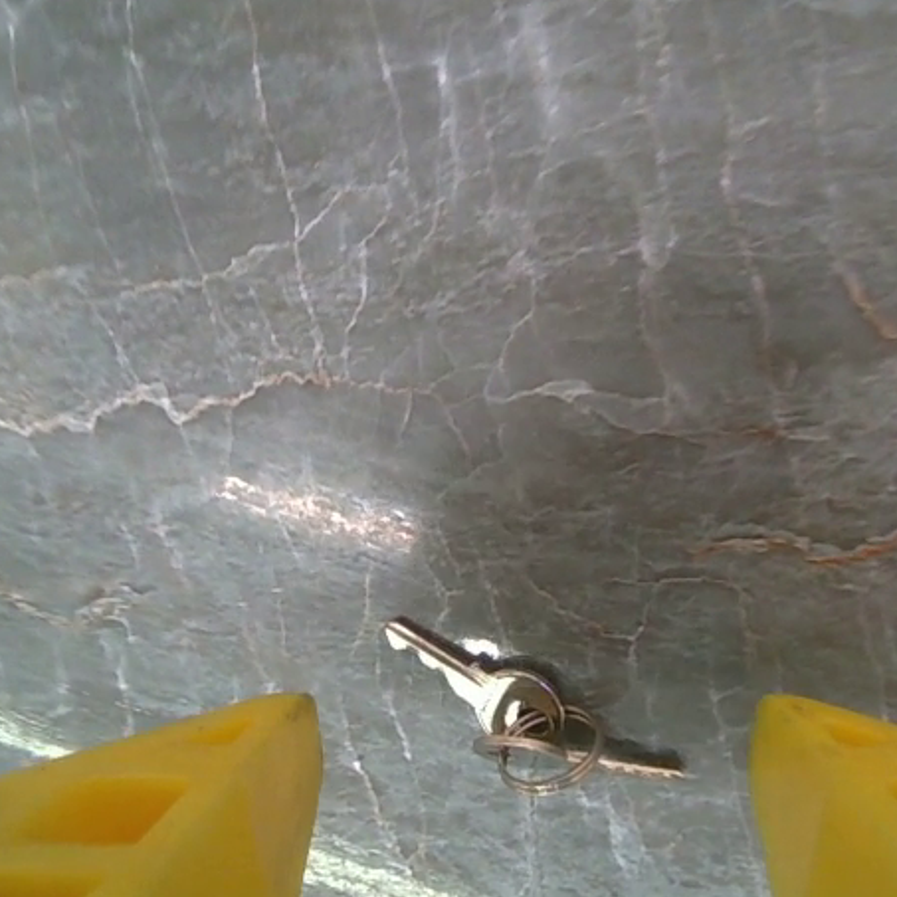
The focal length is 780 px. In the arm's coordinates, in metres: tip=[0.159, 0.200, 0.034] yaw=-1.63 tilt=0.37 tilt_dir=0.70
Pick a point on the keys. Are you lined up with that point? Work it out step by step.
Keys: at (529, 709)
Going straight down, the gripper lands at: (571, 655)
Offset right in the picture ≈ -0.007 m
Offset up in the picture ≈ -0.008 m
Picture right, in the arm's axes = (cos(yaw), sin(yaw)) = (cos(-1.63), sin(-1.63)) = (-0.059, -0.998)
Picture up, in the arm's axes = (-sin(yaw), cos(yaw)) = (0.998, -0.059)
Move = offset right × picture right + offset up × picture up = -0.007 × (-0.059, -0.998) + (-0.008) × (0.998, -0.059) = (-0.008, 0.007) m
Goal = tip + move = (0.159, 0.200) + (-0.008, 0.007) = (0.151, 0.207) m
Distance to move = √((-0.008)² + 0.007²) = 0.011 m
Lined up (within 0.02 m)? 0.011 < 0.02, so yes
